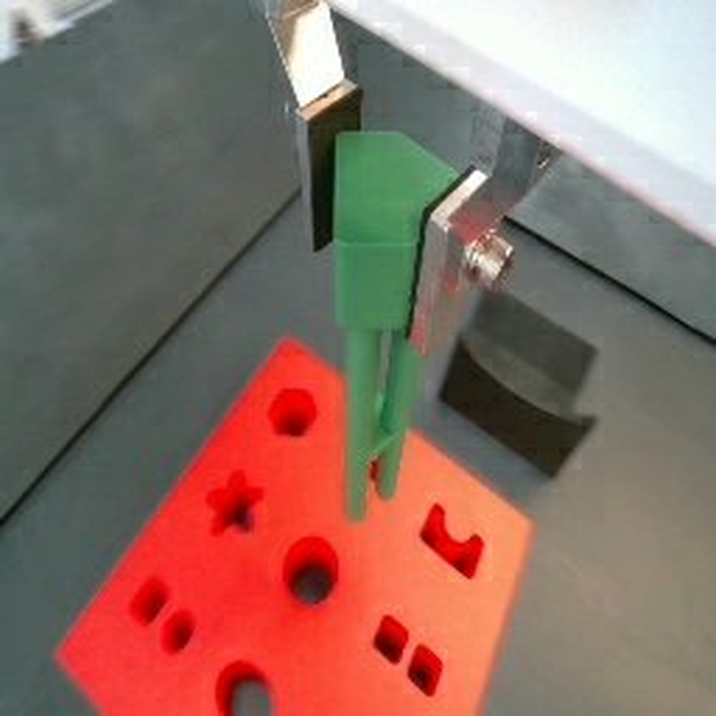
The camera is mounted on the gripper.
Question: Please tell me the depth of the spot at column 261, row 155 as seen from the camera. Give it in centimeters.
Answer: 51 cm

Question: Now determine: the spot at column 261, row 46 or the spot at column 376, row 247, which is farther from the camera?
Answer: the spot at column 261, row 46

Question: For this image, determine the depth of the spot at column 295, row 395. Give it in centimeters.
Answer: 36 cm

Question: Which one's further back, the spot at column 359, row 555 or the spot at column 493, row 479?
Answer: the spot at column 493, row 479

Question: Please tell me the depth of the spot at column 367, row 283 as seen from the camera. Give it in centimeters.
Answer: 13 cm

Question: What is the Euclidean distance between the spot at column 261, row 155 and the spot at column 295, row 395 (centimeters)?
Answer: 25 cm

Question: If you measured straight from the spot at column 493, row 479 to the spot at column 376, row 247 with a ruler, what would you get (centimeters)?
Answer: 31 cm

